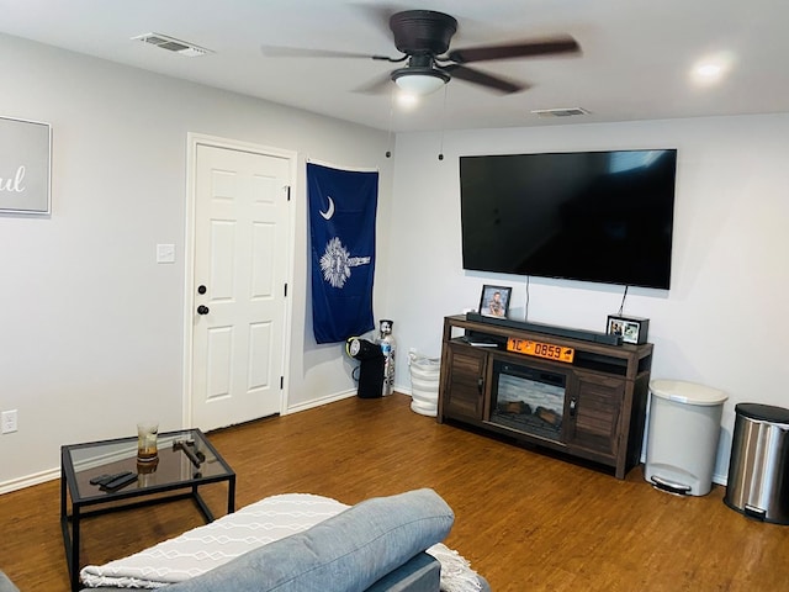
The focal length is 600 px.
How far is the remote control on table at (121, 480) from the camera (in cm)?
257.6
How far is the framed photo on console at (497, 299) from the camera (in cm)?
490.0
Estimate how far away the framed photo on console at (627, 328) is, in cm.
412.1
